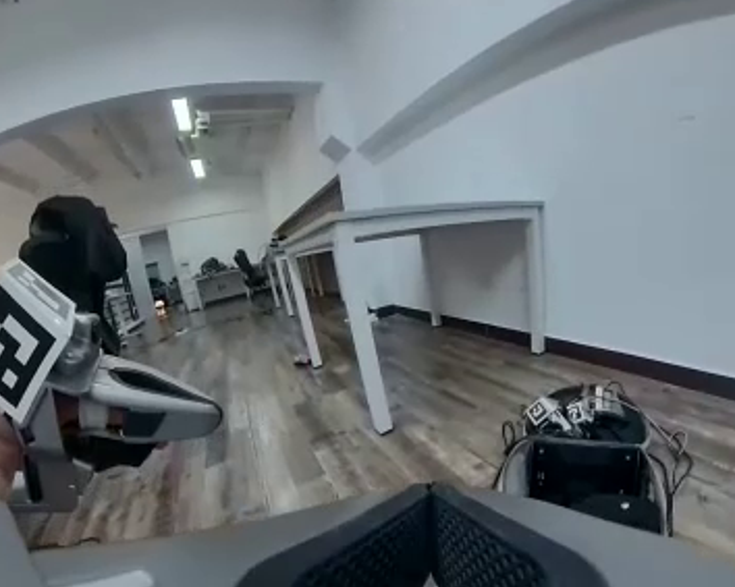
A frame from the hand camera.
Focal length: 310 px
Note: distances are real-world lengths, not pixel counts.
how far is it the spot at pixel (410,52) to the spot at pixel (364,152)
Reply in plain English.
Answer:
Straight-line distance, the spot at pixel (410,52) to the spot at pixel (364,152): 105 centimeters.
what's the real distance the spot at pixel (553,436) to the spot at pixel (592,442)
Reply in plain English.
Answer:
Measured in 3D, the distance from the spot at pixel (553,436) to the spot at pixel (592,442) is 12 centimeters.
Find the distance between the spot at pixel (534,231) and the camera. Reply in plain English.
Answer:
Seen from the camera, the spot at pixel (534,231) lies at a depth of 133 centimeters.
What's the range from the camera to the spot at pixel (592,442)? Reply in plain English.
Answer:
Looking through the camera, the spot at pixel (592,442) is about 53 centimeters away.
how far the spot at pixel (534,231) from the spot at pixel (231,137)
Reply in plain English.
Answer:
Taking depth into account, the spot at pixel (534,231) and the spot at pixel (231,137) are 567 centimeters apart.
I need to know: is the spot at pixel (231,137) nearer the camera than the spot at pixel (474,554) is? Yes or no?
Answer:
No.
